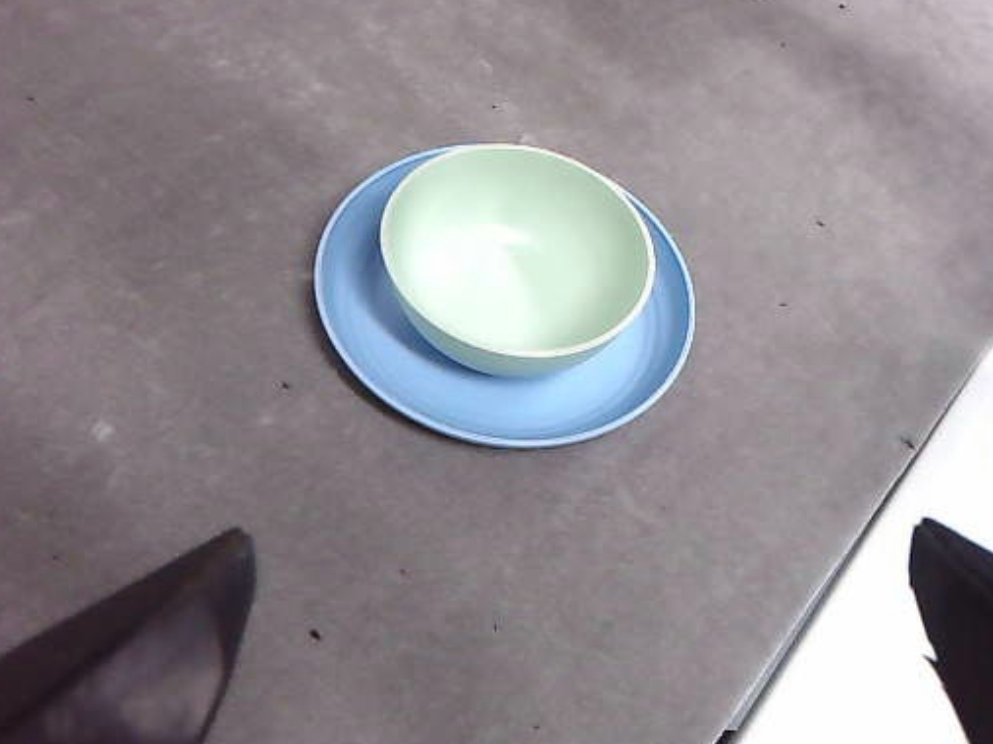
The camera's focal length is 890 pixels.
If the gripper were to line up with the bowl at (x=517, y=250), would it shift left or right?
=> left
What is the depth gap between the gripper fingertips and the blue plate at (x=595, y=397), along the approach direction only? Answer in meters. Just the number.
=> 0.313
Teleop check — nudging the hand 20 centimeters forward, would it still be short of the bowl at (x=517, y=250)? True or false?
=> True.
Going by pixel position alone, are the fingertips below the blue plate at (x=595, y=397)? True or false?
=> True.
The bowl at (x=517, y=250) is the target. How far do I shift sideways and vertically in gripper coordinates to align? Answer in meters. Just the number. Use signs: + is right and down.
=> -0.040, 0.061
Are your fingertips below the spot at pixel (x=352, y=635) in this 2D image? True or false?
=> False.
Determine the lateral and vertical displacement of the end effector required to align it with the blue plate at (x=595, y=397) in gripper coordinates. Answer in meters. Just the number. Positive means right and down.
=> 0.004, 0.119
